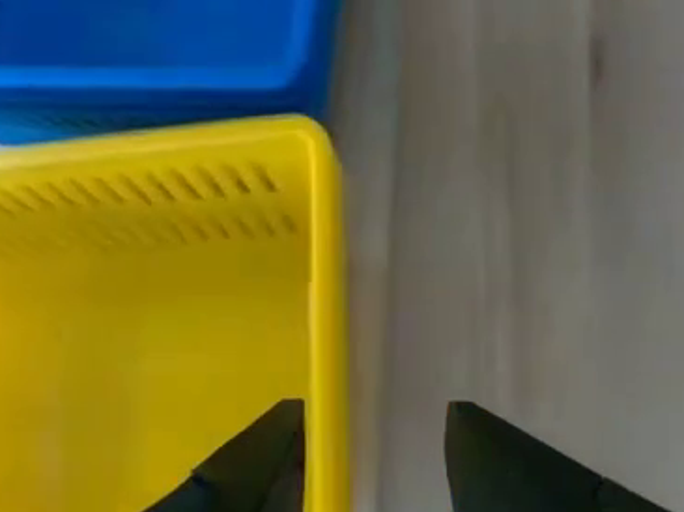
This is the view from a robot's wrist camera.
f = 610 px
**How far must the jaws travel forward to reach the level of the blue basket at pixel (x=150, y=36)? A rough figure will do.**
21 centimeters

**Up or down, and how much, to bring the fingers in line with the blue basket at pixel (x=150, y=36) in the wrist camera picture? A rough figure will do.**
up: 9 centimeters

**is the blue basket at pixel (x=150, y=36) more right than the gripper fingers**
no

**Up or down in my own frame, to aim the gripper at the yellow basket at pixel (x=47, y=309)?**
down

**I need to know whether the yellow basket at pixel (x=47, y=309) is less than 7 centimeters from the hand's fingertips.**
no

